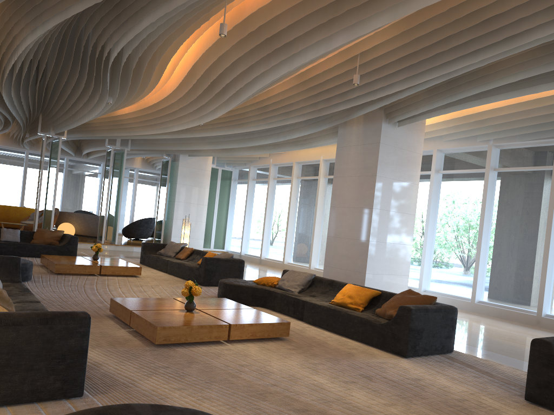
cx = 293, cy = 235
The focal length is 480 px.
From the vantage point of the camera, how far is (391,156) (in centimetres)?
930

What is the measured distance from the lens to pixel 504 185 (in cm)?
985

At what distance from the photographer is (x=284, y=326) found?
554 centimetres

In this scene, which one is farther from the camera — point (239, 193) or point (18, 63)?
point (239, 193)

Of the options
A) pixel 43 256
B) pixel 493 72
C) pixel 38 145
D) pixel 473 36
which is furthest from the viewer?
pixel 38 145

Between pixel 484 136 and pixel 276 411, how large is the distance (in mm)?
8425

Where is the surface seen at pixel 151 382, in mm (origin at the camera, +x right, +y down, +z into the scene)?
(-1095, 1137, 3689)

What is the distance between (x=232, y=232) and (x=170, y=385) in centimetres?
1525

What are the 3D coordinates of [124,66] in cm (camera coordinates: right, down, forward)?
(-367, -366, 1042)

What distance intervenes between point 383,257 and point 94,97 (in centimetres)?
720

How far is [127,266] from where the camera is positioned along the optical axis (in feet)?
31.4

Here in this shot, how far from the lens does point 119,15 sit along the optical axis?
20.2ft

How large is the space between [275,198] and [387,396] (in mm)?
12971

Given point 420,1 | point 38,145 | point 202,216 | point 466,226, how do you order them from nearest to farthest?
point 420,1 → point 466,226 → point 202,216 → point 38,145

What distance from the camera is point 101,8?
636cm

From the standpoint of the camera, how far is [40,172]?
15.1 m

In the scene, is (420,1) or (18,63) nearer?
(420,1)

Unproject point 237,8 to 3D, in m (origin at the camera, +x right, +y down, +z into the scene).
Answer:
(-0.74, -2.99, 6.32)

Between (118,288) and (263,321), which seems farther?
(118,288)

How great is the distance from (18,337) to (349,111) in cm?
729

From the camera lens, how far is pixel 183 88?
992 cm

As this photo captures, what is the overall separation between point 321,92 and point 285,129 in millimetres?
3017

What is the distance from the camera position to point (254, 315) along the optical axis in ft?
18.8
